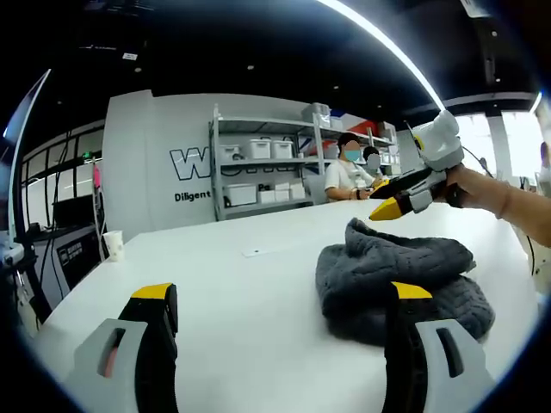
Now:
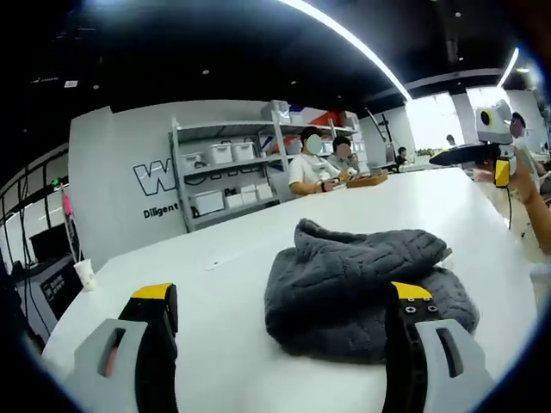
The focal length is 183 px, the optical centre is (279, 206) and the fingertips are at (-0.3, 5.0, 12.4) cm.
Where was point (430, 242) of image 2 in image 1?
[461, 251]
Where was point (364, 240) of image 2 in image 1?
[407, 243]
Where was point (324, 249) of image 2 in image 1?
[378, 244]
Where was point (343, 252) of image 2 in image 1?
[394, 248]
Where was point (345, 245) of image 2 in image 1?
[394, 244]
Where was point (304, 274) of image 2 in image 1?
[362, 263]
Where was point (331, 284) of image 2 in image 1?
[386, 273]
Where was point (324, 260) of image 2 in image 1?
[379, 253]
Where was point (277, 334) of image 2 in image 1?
[331, 316]
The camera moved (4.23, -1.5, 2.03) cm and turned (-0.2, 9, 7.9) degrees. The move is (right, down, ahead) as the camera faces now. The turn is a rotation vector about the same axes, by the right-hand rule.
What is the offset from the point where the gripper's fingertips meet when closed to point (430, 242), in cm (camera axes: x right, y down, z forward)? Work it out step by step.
In image 1: (461, 251)
Lens distortion: too large to triangulate
Depth: about 14.8 cm
Right of the camera: about 16.9 cm
Down from the camera: about 4.0 cm
From the fingertips = (right, down, depth) - fingertips = (16.9, 4.0, 14.8) - (-0.3, 5.0, 12.4) = (17.2, -1.0, 2.4) cm
If I closed now, would that point be between the fingertips? no
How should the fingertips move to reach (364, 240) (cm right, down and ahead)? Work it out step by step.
In image 1: (407, 243)
Lens distortion: noticeable, but triangulation still works here
With the camera's turn undone = (407, 243) rotated by (0.2, -9, -7.9) degrees = (371, 225)
Disparity in y = 225 - 240 = -15 px
Pixels from centre = 225 - 206 = 19 px
Depth = (focal length * move down - pixels from centre * move ahead) / disparity = (183 * (-1.5) - 19 * 2.03) / (-15) = (-274.5 - 38.57) / (-15) = -313.07 / (-15) = 20.9 cm
Right of the camera: about 10.8 cm
Down from the camera: about 4.3 cm
From the fingertips = (right, down, depth) - fingertips = (10.8, 4.3, 20.9) - (-0.3, 5.0, 12.4) = (11.1, -0.7, 8.5) cm
If I closed now, would that point be between the fingertips? no
